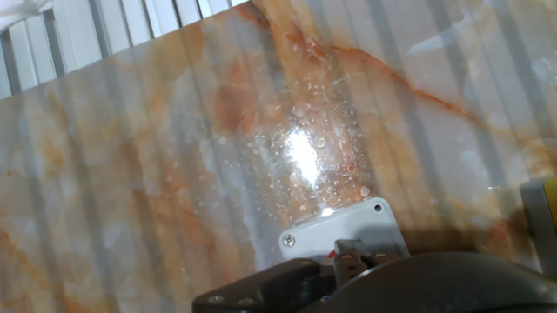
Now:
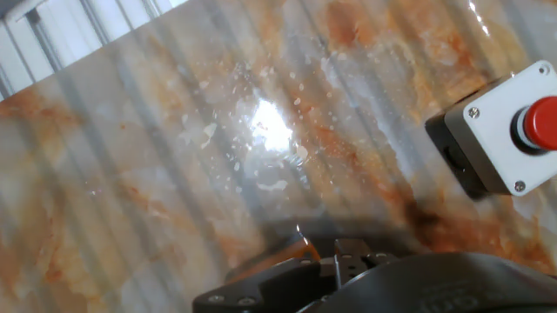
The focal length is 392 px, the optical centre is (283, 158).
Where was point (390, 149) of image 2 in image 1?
[250, 247]
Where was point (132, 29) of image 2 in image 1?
[38, 84]
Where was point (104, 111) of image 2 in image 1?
out of view
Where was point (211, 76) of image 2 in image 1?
[95, 139]
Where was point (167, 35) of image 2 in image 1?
[65, 94]
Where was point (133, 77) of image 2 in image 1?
[28, 129]
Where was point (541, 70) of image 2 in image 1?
[377, 207]
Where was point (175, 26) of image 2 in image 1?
[74, 87]
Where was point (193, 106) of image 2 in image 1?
[72, 165]
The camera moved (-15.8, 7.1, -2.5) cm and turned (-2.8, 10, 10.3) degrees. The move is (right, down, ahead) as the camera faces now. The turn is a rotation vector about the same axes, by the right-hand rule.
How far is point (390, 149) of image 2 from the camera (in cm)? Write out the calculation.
Same point in image 1: (250, 247)
Lens distortion: small
With the camera's turn undone = (250, 247) rotated by (2.8, -10, -10.3) degrees = (196, 240)
Shift in x = 196 - 390 = -194 px
Pixels from centre = 196 - 283 = -87 px
Depth = (focal length * move right - pixels from centre * move ahead) / shift = (392 * (-15.8) - (-87) * (-2.5)) / (-194) = (-6193.6 - 217.5) / (-194) = -6411.1 / (-194) = 33.0 cm
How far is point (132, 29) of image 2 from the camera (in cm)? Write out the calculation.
Same point in image 1: (38, 84)
Lens distortion: small
With the camera's turn undone = (38, 84) rotated by (2.8, -10, -10.3) degrees = (-86, 111)
Shift in x = -86 - 132 = -218 px
Pixels from centre = -86 - 283 = -369 px
Depth = (focal length * move right - pixels from centre * move ahead) / shift = (392 * (-15.8) - (-369) * (-2.5)) / (-218) = (-6193.6 - 922.5) / (-218) = -7116.1 / (-218) = 32.6 cm
